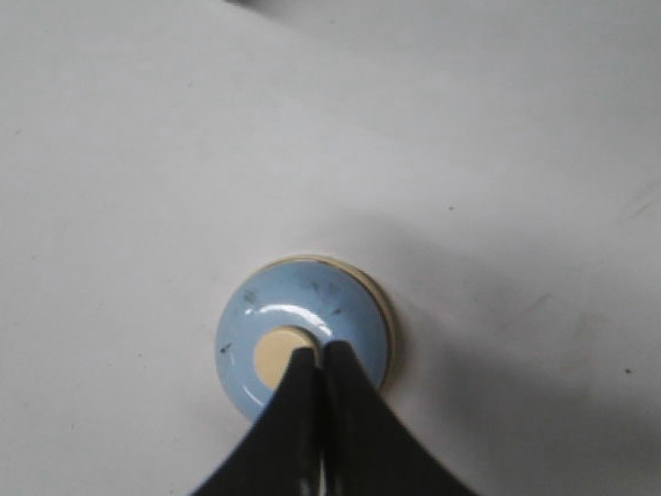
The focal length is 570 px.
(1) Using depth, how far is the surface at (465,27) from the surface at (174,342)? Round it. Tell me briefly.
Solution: roughly 16 cm
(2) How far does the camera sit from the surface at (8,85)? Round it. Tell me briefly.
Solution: 24 cm from the camera.
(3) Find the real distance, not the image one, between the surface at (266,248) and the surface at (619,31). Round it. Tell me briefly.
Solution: 15 cm or so.
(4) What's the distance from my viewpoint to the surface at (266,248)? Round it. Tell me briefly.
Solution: It's roughly 22 cm from the lens.
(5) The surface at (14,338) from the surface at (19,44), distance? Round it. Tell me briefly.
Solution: My estimate is 12 cm.
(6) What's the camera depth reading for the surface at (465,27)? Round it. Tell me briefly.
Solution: Somewhere near 21 cm.
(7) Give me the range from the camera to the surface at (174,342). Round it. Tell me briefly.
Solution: Close to 22 cm.
